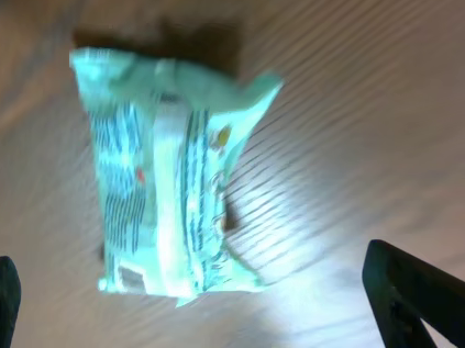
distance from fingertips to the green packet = 2 in
